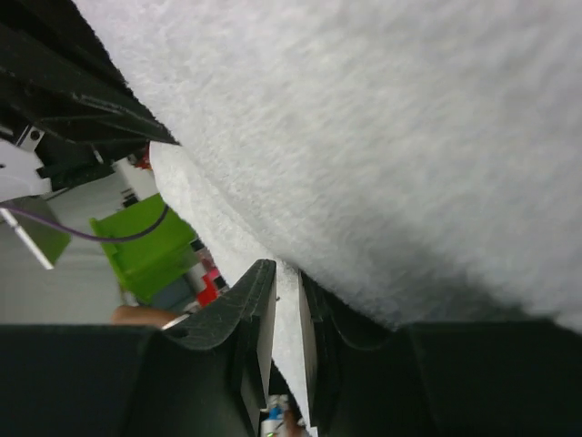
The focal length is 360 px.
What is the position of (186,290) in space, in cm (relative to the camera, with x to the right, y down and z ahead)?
(-64.7, 46.5, 226.3)

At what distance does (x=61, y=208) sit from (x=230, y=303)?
3.296m

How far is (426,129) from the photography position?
6.1 centimetres

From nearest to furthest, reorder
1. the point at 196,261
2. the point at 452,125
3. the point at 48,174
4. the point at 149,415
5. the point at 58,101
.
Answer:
the point at 149,415 < the point at 452,125 < the point at 58,101 < the point at 48,174 < the point at 196,261

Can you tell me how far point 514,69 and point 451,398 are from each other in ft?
0.132

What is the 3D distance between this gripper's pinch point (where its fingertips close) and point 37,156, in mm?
432

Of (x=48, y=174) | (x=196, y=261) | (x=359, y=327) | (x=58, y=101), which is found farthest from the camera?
(x=196, y=261)

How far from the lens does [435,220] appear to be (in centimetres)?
6.8

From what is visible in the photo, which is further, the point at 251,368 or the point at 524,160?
the point at 251,368

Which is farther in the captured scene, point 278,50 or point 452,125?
point 278,50

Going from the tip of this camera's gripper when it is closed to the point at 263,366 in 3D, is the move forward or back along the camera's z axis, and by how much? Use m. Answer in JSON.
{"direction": "back", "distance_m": 0.045}

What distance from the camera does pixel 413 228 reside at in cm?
7.4

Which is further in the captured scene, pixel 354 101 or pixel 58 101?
pixel 58 101

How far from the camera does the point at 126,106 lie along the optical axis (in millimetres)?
179

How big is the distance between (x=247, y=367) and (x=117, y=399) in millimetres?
45

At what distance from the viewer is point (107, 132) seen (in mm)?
208

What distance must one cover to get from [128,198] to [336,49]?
3.136m

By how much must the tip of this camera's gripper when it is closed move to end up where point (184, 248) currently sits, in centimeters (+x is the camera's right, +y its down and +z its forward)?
(-37.3, 9.1, 113.1)

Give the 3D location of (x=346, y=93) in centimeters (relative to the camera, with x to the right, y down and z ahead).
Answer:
(1.1, -2.5, 7.2)

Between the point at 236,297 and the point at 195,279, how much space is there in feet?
7.213

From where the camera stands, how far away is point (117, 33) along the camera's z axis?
138mm

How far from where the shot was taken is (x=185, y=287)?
2.268 metres

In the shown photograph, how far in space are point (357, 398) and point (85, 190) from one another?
3.341m

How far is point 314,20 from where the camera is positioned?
68mm

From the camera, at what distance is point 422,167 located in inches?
2.57

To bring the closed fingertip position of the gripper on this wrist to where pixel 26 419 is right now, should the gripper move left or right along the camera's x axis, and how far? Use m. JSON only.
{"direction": "left", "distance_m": 0.018}

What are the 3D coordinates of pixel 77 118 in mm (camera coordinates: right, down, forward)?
(-117, -54, 196)
